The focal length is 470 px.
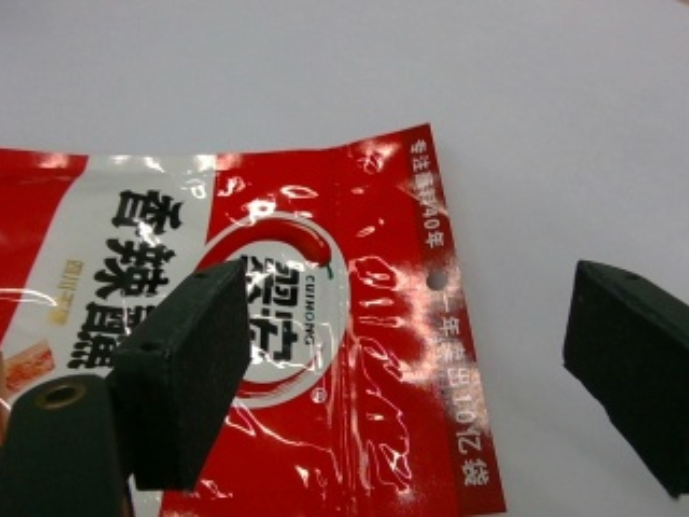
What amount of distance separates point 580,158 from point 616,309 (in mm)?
171

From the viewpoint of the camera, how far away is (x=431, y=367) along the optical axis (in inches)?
6.22

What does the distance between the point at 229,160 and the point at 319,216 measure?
5.6 centimetres

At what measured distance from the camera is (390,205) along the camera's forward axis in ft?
0.644

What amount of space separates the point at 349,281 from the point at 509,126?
12.6 centimetres

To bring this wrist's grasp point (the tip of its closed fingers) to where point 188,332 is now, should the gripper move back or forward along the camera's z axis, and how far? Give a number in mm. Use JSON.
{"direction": "back", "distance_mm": 39}

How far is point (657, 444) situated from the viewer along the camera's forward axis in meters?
0.072

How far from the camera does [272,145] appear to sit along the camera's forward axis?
0.753ft

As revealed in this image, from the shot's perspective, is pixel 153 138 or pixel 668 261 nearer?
pixel 668 261

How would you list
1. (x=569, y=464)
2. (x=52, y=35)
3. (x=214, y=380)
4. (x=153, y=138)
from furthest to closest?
(x=52, y=35)
(x=153, y=138)
(x=569, y=464)
(x=214, y=380)

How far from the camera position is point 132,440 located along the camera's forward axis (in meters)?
0.069

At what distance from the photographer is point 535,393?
164 mm

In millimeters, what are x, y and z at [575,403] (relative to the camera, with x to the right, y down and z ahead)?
(82, 52, 162)

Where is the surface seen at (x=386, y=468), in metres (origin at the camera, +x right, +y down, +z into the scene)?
(0.013, 0.064, 0.143)

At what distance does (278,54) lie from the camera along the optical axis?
0.268 meters

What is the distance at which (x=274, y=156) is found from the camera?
223mm

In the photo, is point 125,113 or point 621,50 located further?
point 621,50

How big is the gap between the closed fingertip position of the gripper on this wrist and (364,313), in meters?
0.063

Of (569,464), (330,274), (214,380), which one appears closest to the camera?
(214,380)

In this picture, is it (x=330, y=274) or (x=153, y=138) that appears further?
(x=153, y=138)

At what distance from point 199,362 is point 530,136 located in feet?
0.695

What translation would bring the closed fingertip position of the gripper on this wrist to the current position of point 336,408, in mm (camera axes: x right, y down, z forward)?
(-17, 43, 43)

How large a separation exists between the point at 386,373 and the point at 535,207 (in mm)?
108

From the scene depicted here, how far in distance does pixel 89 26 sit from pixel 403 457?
0.973 feet

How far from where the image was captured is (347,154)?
0.217 meters

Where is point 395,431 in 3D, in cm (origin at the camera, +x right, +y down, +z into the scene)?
(1.6, 5.5, 14.8)

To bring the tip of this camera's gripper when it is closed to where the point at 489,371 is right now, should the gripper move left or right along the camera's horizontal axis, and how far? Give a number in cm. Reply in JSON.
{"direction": "right", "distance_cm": 3.9}
